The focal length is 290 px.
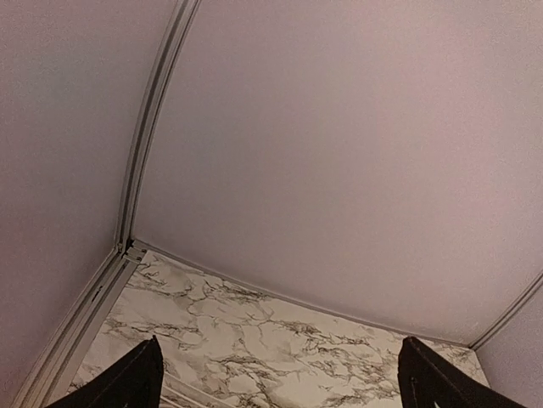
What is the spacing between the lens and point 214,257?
63.8 cm

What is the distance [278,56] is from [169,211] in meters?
0.382

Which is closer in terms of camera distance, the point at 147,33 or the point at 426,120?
the point at 147,33

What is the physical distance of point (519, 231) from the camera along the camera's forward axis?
1.917ft

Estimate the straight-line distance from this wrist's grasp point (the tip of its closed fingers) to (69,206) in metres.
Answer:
0.392

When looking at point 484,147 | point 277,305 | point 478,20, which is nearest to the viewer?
point 478,20

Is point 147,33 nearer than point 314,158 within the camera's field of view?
Yes

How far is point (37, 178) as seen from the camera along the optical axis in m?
0.242

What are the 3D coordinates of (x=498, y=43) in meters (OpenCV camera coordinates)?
(0.439, -0.328, 0.384)

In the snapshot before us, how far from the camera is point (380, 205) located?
22.20 inches

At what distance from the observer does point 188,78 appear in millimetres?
458

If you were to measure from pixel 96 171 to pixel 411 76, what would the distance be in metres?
0.560

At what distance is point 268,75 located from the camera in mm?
455

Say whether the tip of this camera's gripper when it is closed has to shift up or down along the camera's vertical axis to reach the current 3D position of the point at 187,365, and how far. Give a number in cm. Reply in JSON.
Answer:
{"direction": "down", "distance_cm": 21.1}

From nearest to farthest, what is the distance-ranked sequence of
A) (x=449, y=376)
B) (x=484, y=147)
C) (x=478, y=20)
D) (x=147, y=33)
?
(x=449, y=376), (x=147, y=33), (x=478, y=20), (x=484, y=147)

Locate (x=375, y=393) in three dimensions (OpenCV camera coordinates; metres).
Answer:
(0.215, 0.400, 0.513)

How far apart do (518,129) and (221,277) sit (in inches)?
30.05

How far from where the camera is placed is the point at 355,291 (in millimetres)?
676

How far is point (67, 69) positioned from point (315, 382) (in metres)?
0.628

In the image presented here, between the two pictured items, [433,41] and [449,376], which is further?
[433,41]

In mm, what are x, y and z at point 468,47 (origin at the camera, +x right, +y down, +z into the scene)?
(363, -306, 398)

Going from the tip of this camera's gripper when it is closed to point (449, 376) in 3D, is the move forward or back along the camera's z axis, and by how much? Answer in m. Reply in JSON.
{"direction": "back", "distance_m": 0.032}

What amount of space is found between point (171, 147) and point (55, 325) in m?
0.394

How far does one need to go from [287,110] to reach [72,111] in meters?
0.344

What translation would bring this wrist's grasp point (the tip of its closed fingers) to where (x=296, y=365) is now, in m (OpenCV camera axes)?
(0.038, 0.257, 0.419)

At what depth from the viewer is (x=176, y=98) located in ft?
1.559

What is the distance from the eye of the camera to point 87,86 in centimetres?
26.8
